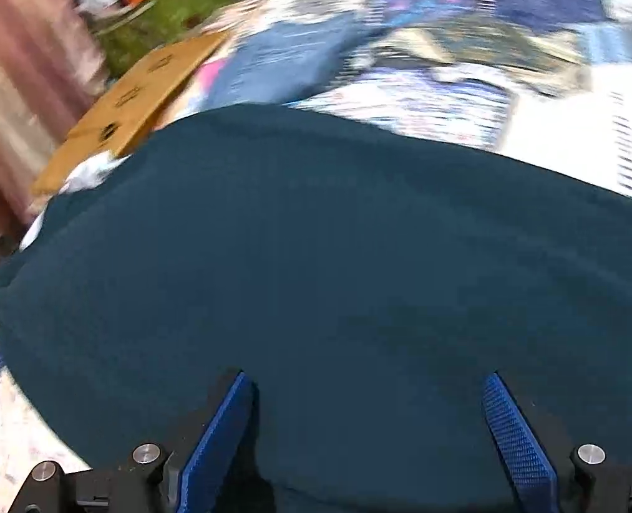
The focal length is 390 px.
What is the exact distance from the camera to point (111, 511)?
0.053 meters

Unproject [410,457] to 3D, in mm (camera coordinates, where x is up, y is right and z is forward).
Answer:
(-62, 28, 104)

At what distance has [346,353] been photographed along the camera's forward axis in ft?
0.435

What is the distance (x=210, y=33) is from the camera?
903 mm

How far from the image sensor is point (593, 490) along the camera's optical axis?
49 millimetres

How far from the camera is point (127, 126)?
64.8cm

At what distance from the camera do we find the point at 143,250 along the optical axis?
0.661ft

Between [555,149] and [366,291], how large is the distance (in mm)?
195

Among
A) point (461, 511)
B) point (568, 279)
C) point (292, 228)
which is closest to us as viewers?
point (461, 511)

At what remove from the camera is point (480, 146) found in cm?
25.7

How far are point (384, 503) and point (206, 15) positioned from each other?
181.4 cm

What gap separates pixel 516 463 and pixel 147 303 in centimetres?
16.8

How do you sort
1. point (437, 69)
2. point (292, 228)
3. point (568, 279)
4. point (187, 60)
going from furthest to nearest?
point (187, 60)
point (437, 69)
point (292, 228)
point (568, 279)

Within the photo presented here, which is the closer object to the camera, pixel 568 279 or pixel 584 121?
pixel 568 279

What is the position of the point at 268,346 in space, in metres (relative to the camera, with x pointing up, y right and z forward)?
(-0.034, -0.018, 0.143)

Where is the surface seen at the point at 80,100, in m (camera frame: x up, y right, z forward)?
(0.723, -1.103, 1.429)

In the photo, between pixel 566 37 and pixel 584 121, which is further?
pixel 566 37

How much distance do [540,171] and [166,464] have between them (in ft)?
0.611

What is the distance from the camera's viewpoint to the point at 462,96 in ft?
0.973

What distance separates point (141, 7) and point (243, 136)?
5.083 ft

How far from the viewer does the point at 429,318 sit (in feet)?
0.436

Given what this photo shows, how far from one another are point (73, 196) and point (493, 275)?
18.40 inches

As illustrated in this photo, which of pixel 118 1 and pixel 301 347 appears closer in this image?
pixel 301 347
